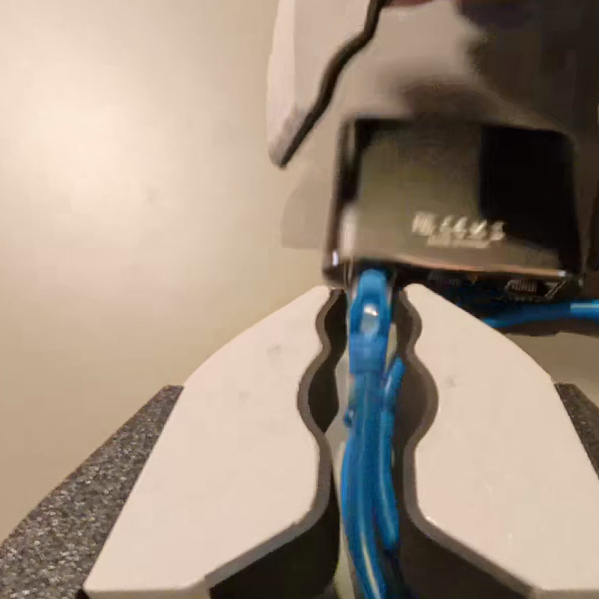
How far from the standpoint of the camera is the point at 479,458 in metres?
0.076

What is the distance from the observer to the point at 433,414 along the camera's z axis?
8.5cm

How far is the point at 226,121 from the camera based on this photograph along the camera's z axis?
0.211 metres

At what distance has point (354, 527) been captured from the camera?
0.396 feet

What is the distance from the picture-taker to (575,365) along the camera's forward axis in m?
0.163

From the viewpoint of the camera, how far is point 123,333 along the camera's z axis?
177 millimetres

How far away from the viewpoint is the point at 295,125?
153 millimetres

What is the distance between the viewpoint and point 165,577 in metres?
0.065

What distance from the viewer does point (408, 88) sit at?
0.704ft

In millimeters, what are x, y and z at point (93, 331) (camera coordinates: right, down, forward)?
(-61, 11, 178)
